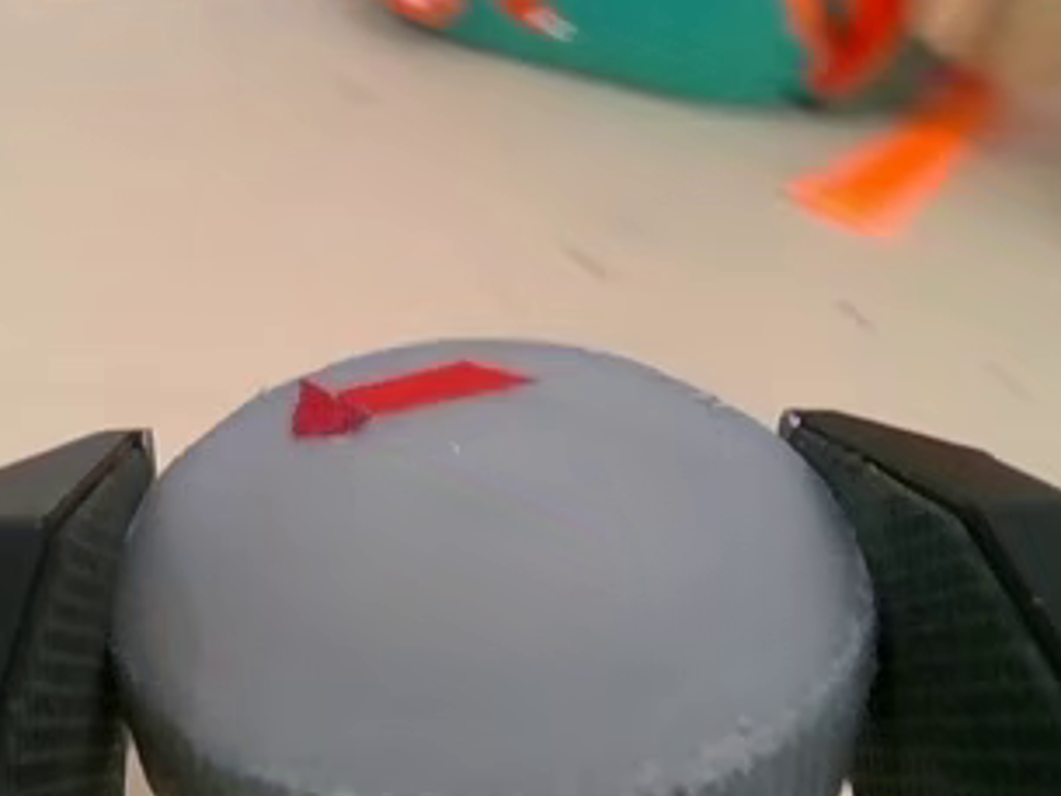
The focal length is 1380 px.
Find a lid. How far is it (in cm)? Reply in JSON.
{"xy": [495, 630], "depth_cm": 8.0}
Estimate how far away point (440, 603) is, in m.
0.08
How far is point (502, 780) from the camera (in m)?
0.07
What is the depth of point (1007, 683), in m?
0.07
